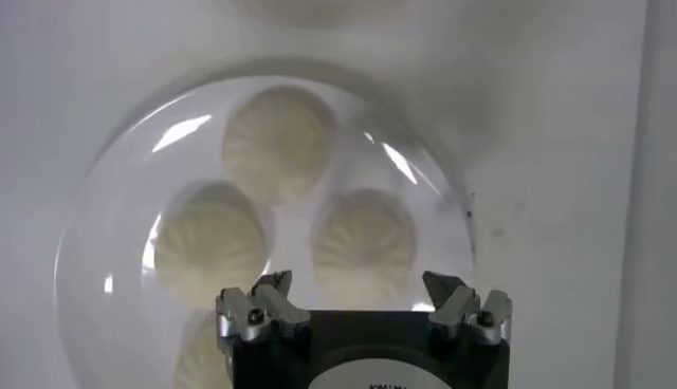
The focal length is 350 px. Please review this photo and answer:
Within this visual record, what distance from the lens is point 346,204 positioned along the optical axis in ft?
0.912

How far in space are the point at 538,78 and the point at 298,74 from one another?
0.204 m

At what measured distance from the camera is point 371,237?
282mm

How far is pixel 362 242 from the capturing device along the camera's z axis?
28.2cm

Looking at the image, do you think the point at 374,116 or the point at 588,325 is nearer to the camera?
the point at 374,116

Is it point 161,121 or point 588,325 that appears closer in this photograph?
point 161,121

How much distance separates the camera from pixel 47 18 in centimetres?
26.4

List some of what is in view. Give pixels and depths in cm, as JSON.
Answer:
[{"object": "buns", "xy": [277, 143], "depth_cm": 26.4}]

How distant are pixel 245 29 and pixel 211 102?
0.236 feet

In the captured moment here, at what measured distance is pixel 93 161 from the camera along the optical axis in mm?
270

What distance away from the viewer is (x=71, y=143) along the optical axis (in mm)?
268

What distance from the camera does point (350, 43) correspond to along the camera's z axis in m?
0.281

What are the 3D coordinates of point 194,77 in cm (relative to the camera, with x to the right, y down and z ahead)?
(-11.8, -9.4, 27.3)

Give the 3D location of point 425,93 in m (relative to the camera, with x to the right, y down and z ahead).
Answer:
(0.069, -0.085, 0.287)

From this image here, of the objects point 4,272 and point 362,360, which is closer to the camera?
point 362,360

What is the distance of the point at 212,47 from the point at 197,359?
241 millimetres

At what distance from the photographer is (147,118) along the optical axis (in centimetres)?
24.5

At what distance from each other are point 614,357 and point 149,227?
41.2 cm
